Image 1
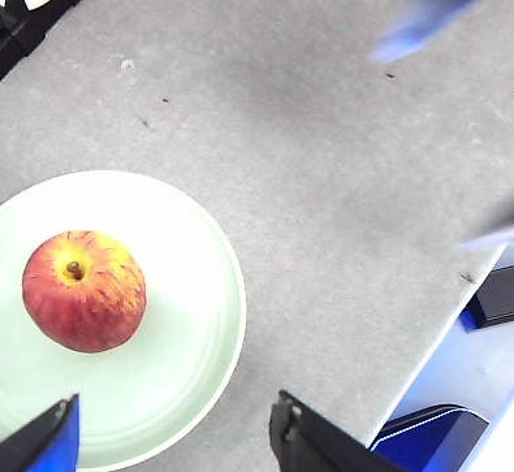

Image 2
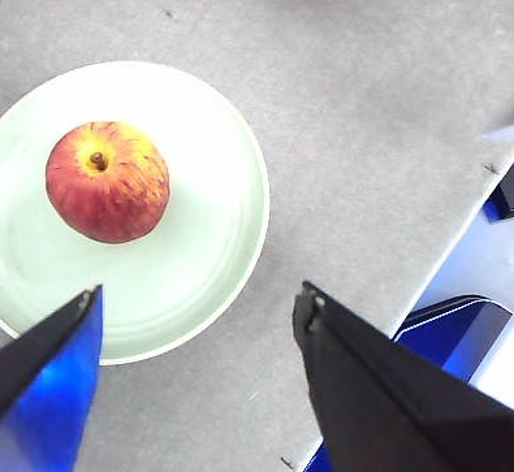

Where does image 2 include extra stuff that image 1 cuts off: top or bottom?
bottom
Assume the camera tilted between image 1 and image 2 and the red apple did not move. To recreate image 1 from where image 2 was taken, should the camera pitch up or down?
up
